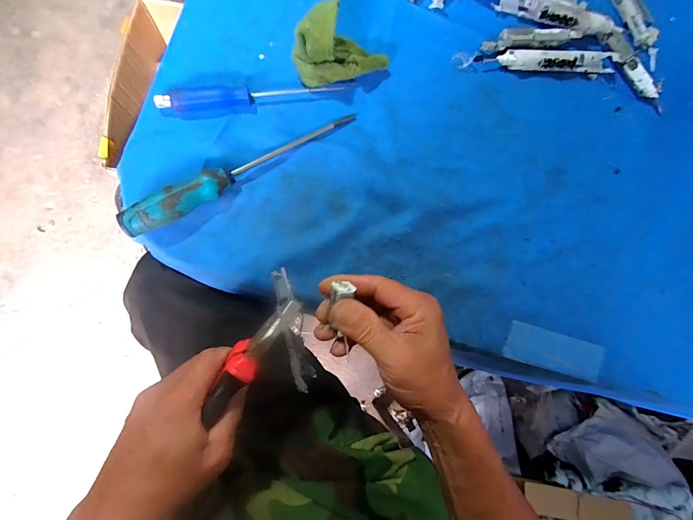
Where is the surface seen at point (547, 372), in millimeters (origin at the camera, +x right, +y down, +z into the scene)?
(225, 126, 386)

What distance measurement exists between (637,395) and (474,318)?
8.45 inches

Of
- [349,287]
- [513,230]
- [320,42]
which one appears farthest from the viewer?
[513,230]

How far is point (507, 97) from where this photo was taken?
404 millimetres

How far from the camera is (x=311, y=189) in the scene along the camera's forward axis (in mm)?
360

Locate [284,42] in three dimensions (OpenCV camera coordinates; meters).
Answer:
(-0.068, -0.238, 0.376)

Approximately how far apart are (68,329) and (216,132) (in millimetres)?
863

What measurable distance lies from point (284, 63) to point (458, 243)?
27.2cm

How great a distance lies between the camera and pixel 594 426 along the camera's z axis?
866 mm

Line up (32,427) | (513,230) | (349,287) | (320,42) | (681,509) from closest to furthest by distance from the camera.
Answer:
(349,287), (320,42), (513,230), (681,509), (32,427)

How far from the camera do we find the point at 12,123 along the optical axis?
931 millimetres

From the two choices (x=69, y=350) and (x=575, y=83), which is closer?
(x=575, y=83)

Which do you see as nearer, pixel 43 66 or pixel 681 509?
pixel 681 509

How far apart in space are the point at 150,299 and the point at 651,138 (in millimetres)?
605

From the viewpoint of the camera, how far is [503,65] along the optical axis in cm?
40.0

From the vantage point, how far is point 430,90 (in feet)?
1.308

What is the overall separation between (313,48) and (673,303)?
483 mm

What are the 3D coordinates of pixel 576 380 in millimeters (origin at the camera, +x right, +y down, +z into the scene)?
(255, 133, 382)

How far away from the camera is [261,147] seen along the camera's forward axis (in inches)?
14.09

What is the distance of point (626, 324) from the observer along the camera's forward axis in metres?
0.393

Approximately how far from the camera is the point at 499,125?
1.319ft

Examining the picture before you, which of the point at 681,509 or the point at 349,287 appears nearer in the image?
the point at 349,287

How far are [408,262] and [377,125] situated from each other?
15.5 cm
